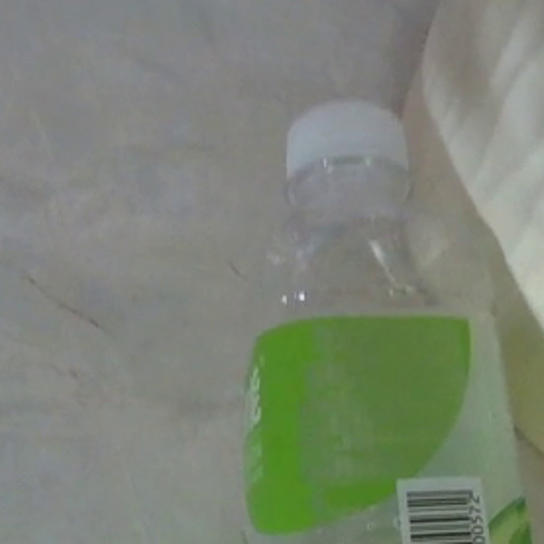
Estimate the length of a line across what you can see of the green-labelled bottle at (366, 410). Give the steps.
Actual size ≈ 5.4 cm
Edge pixels: (243, 425), (503, 395)
Apparent size = √((503 − 243)² + (425 − 395)²) = 262 px
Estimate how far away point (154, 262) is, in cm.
21.4
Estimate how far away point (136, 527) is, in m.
0.184
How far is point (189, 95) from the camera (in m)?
0.241
